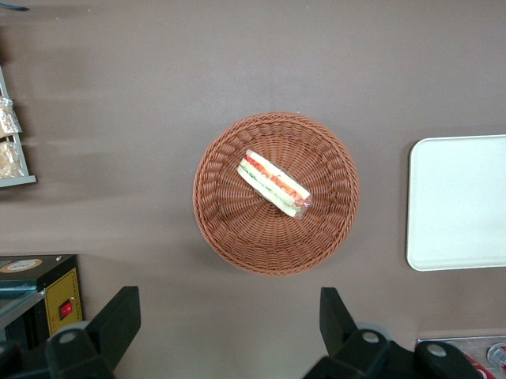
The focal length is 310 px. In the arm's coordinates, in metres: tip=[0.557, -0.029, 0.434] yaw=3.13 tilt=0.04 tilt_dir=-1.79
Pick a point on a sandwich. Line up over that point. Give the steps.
Sandwich: pixel (274, 185)
Spot straight below the gripper: (245, 193)
Offset right in the picture ≈ 0.049 m
Offset up in the picture ≈ 0.023 m
Picture right, in the arm's axes = (cos(yaw), sin(yaw)) = (cos(3.13), sin(3.13)) = (-1.000, 0.012)
Picture up, in the arm's axes = (-sin(yaw), cos(yaw)) = (-0.012, -1.000)
Move = offset right · picture right + offset up · picture up = 0.049 · (-1.000, 0.012) + 0.023 · (-0.012, -1.000) = (-0.049, -0.022) m
Goal = tip + move = (0.557, -0.029) + (-0.049, -0.022) = (0.508, -0.051) m
Length of the move = √((-0.049)² + (-0.022)²) = 0.054 m
Lined up before moving (within 0.02 m)? 0.054 ≥ 0.02, so no
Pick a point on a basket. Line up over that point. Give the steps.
Basket: pixel (229, 228)
Spot straight below the gripper: (245, 193)
Offset right in the picture ≈ -0.032 m
Offset up in the picture ≈ -0.067 m
Picture right, in the arm's axes = (cos(yaw), sin(yaw)) = (cos(3.13), sin(3.13)) = (-1.000, 0.012)
Picture up, in the arm's axes = (-sin(yaw), cos(yaw)) = (-0.012, -1.000)
Move = offset right · picture right + offset up · picture up = -0.032 · (-1.000, 0.012) + (-0.067) · (-0.012, -1.000) = (0.033, 0.067) m
Goal = tip + move = (0.557, -0.029) + (0.033, 0.067) = (0.590, 0.038) m
Length of the move = √(0.033² + 0.067²) = 0.075 m
Lined up before moving (within 0.02 m)? 0.075 ≥ 0.02, so no
